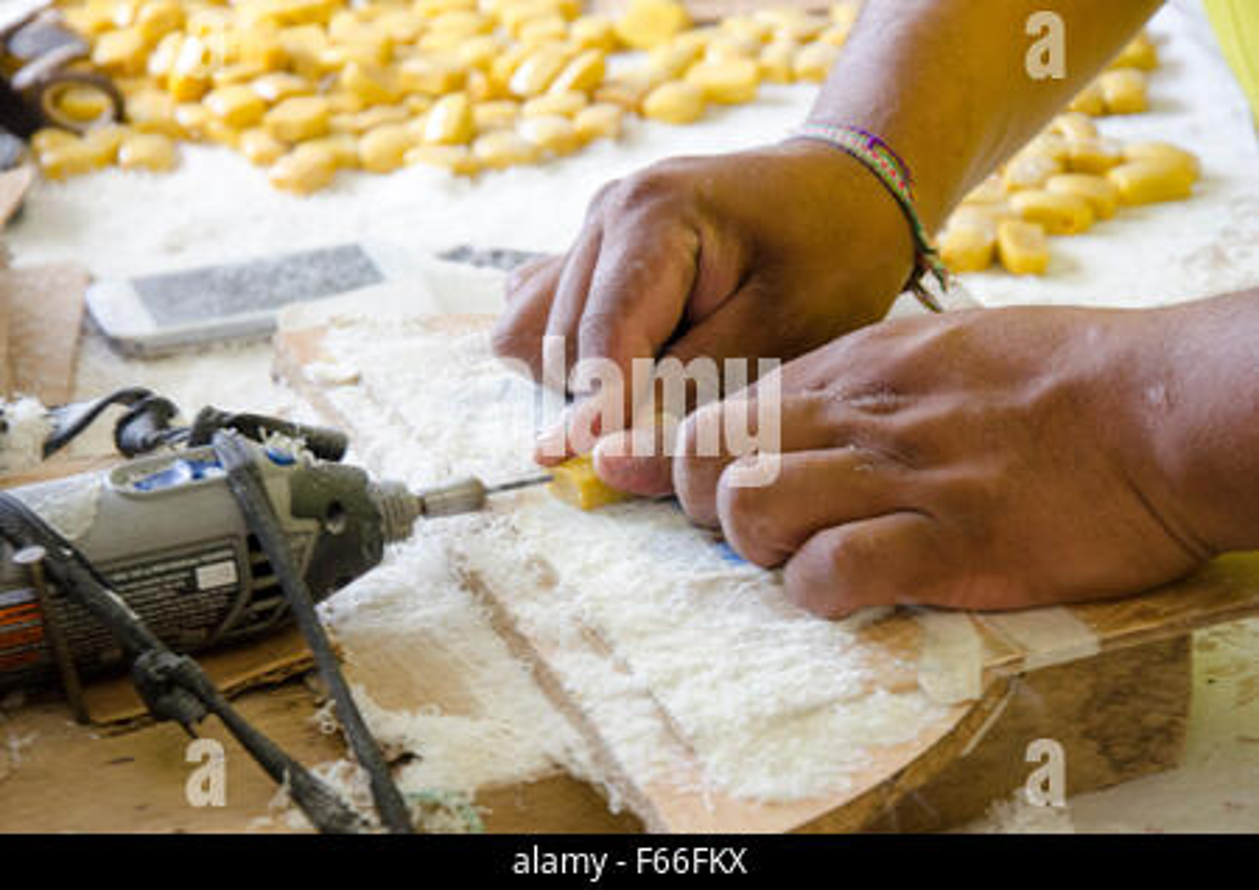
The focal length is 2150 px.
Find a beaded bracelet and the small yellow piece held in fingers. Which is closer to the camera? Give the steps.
Beaded bracelet: at (896, 188), depth: about 62.6 cm
Small yellow piece held in fingers: at (583, 485), depth: about 56.6 cm
Depths: 56.6 < 62.6
Closer to the camera: small yellow piece held in fingers
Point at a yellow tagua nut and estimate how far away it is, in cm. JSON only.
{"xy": [1151, 180], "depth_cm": 86.1}
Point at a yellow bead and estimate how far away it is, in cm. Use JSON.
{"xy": [1053, 211], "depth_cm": 84.1}
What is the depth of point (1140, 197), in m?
0.865
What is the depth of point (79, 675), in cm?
51.0
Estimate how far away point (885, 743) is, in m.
0.486
